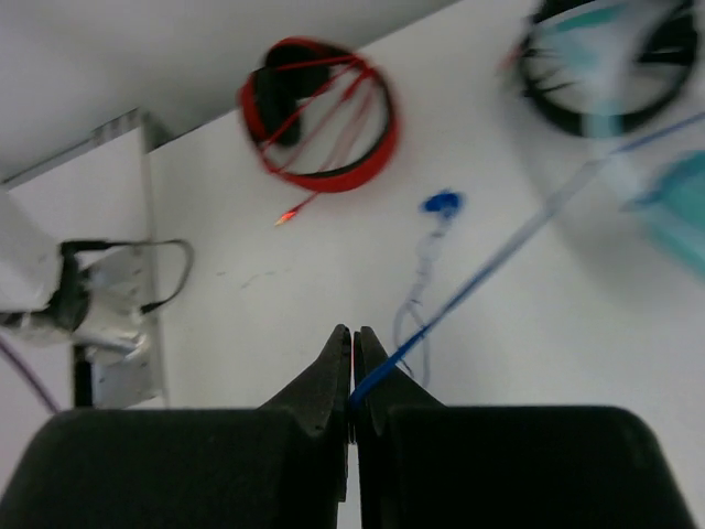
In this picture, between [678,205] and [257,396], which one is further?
[257,396]

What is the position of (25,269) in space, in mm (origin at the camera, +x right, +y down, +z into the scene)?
(-254, 2, 328)

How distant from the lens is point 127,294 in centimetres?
51.1

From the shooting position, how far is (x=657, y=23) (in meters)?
0.396

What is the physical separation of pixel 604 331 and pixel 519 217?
12.9 centimetres

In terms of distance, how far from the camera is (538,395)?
1.199 feet

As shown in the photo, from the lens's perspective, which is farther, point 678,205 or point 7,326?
point 7,326

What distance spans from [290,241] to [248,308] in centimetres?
8.7

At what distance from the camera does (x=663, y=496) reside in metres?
0.030

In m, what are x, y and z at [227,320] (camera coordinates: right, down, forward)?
(-0.145, 0.059, 0.481)

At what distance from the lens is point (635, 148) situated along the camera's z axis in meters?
0.413

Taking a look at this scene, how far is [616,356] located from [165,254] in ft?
1.639

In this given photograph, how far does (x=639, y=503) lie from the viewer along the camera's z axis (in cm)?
3.0

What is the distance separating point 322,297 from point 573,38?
313 mm

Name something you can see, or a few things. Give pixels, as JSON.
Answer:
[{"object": "cable", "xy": [485, 277]}]

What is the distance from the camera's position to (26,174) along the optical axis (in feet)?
2.284

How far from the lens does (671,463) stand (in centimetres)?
32.3

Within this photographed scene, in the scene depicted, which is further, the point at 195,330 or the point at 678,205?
the point at 195,330
